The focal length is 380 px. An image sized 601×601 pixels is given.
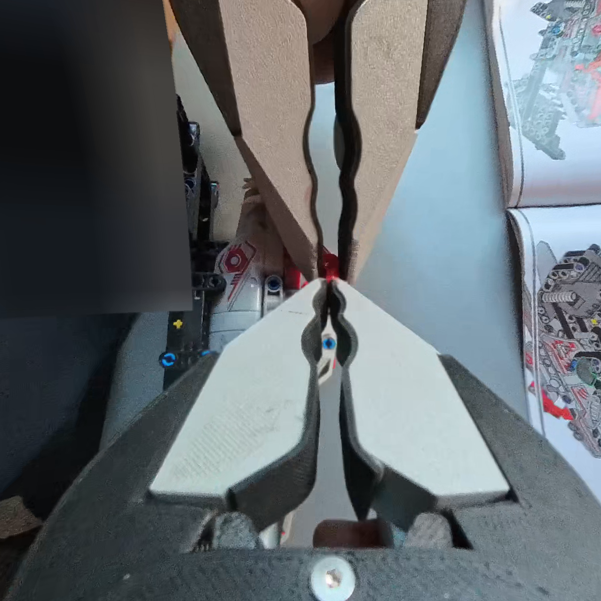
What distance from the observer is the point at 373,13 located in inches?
4.73

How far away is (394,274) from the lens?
0.707 ft

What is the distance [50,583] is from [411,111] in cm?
14.9

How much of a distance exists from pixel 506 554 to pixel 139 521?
0.06 metres

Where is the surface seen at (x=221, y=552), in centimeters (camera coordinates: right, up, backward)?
(-1.1, -3.5, -5.2)

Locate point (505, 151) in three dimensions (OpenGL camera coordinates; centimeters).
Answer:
(12.1, 8.6, -21.7)

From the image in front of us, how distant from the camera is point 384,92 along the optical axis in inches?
5.05

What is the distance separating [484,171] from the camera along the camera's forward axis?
224 mm

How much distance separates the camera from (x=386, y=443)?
7.0cm

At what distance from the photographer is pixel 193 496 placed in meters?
0.06

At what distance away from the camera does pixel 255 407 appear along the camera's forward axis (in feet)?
0.27

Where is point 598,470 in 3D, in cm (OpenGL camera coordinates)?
(14.6, -8.4, -16.9)

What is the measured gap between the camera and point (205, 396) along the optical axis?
8.5 centimetres

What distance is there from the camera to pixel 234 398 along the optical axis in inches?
3.28

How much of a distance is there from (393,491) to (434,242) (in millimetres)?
177
